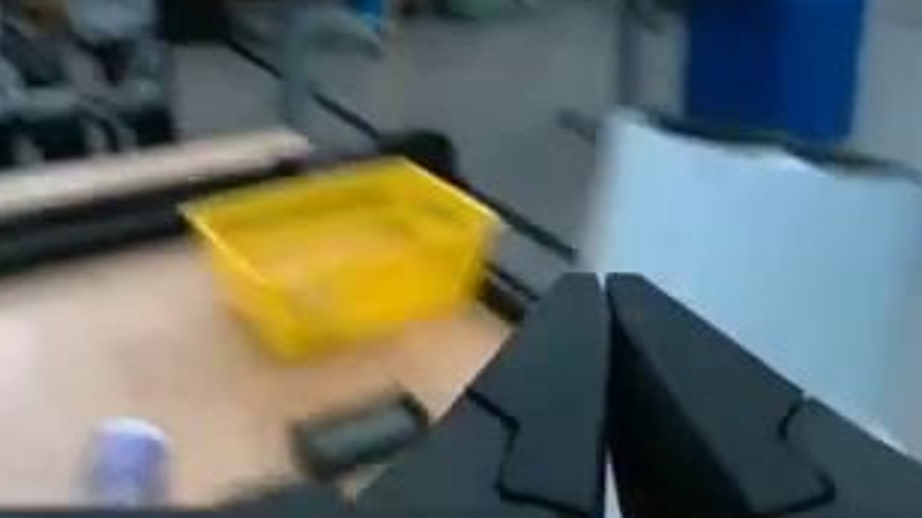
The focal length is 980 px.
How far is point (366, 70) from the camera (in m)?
3.83
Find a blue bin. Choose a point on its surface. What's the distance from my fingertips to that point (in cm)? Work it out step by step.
Where the fingertips would meet: pixel (597, 309), depth ≈ 10.9 cm
Blue bin: pixel (776, 22), depth ≈ 297.8 cm
Forward = object depth − fingertip depth = 297.8 − 10.9 = 286.9 cm
Right of the fingertips ≈ 82.8 cm
Down from the fingertips ≈ -39.0 cm
Straight-line distance = √(forward² + right² + down²) = √(286.9² + 82.8² + (-39.0)²) = 301.1 cm
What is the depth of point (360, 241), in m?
0.65
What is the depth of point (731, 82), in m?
3.17
